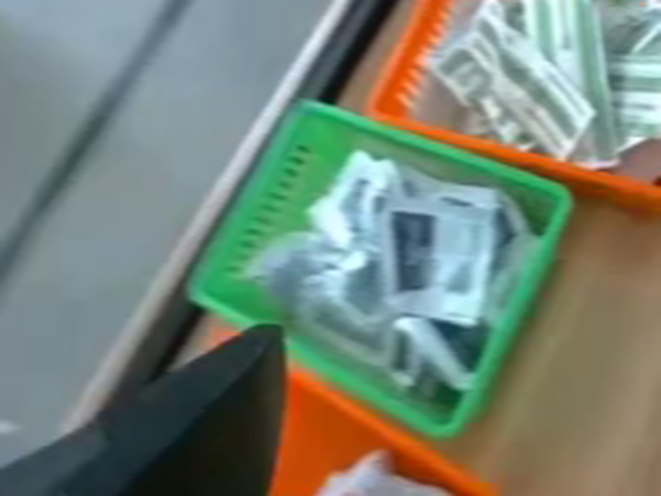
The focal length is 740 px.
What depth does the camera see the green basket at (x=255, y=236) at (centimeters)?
As far as I can tell, the green basket at (x=255, y=236) is 37.0 centimetres from the camera.
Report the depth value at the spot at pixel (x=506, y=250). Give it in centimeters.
Relative to the camera, the spot at pixel (x=506, y=250) sits at a depth of 31.7 centimetres.
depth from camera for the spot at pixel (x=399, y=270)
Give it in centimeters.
The camera is separated from the spot at pixel (x=399, y=270) by 31.4 centimetres.
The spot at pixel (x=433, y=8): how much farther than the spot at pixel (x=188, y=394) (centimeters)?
The depth of the spot at pixel (x=433, y=8) minus the depth of the spot at pixel (x=188, y=394) comes out to 28.1 centimetres.
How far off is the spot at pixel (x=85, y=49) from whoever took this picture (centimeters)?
The camera sees the spot at pixel (x=85, y=49) at a depth of 203.5 centimetres.
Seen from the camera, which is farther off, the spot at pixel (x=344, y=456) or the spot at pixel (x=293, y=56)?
Between the spot at pixel (x=293, y=56) and the spot at pixel (x=344, y=456), the one that lies farther from the camera is the spot at pixel (x=293, y=56).
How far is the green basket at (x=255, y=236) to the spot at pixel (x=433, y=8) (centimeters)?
Between the green basket at (x=255, y=236) and the spot at pixel (x=433, y=8), the distance is 14.3 centimetres.
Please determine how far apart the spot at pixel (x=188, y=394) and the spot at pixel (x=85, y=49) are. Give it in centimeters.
A straight line from the spot at pixel (x=188, y=394) to the spot at pixel (x=85, y=49) would be 211.7 centimetres long.
